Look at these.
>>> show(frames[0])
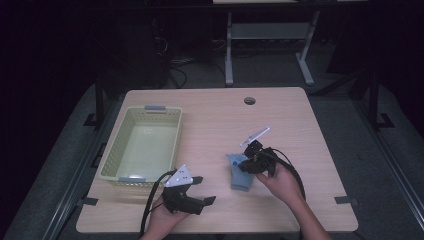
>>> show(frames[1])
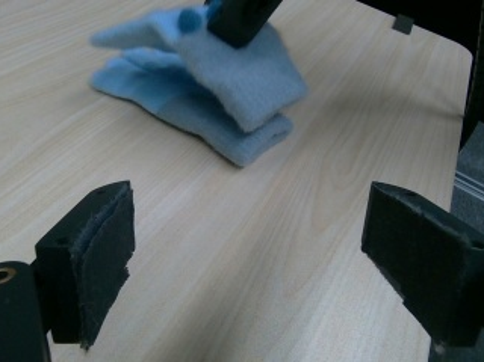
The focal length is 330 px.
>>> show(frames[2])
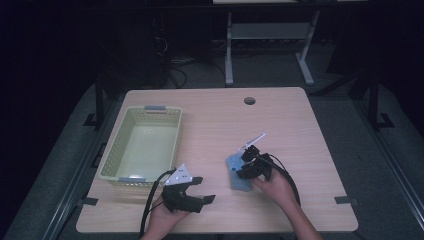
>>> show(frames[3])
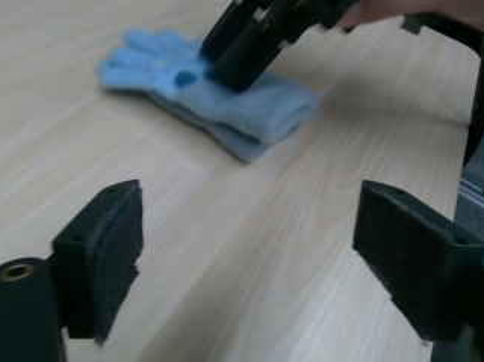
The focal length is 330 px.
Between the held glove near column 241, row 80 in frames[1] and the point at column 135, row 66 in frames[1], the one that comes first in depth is the held glove near column 241, row 80 in frames[1].
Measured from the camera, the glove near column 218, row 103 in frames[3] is 0.187 m away.
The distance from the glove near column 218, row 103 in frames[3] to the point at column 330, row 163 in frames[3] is 0.084 m.
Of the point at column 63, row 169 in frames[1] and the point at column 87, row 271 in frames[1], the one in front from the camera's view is the point at column 87, row 271 in frames[1].
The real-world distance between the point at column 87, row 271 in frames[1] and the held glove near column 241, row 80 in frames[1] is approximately 0.134 m.
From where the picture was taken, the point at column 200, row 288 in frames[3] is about 0.146 m away.
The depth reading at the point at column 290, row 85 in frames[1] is 0.190 m.
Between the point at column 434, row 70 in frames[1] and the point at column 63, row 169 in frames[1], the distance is 0.352 m.
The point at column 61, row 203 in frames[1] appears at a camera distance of 0.159 m.
